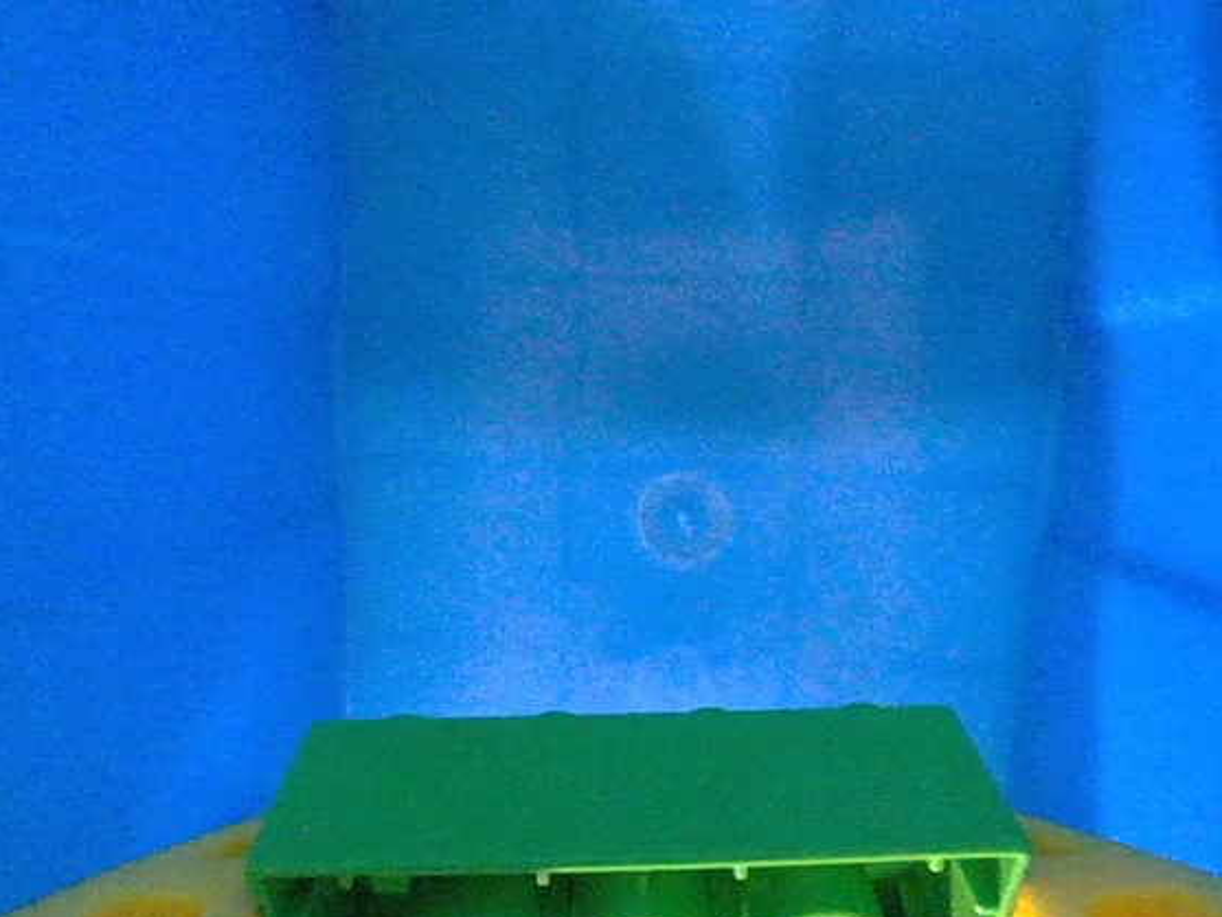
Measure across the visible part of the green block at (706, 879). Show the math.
Actual span ≈ 6.4 cm
Opposite edges: (249, 879), (1021, 879)
Span in pixels = 1021 − 249 = 772 px
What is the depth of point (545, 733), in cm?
8.2
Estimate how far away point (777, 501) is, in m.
0.15
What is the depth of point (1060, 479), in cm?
14.8
